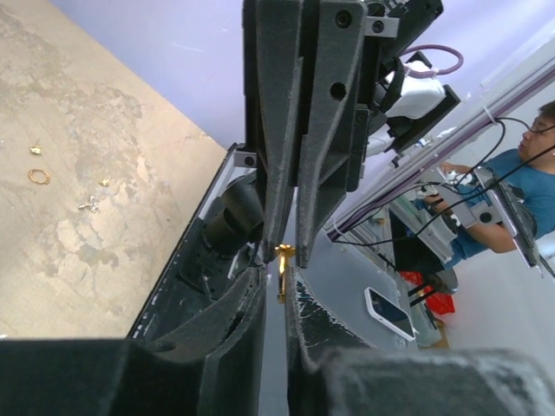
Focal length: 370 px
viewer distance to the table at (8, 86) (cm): 50.7
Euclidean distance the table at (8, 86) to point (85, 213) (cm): 20.8
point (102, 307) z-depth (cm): 41.8
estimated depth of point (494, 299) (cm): 258.2
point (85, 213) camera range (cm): 47.3
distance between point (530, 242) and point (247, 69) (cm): 55.6
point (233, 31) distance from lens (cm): 68.9
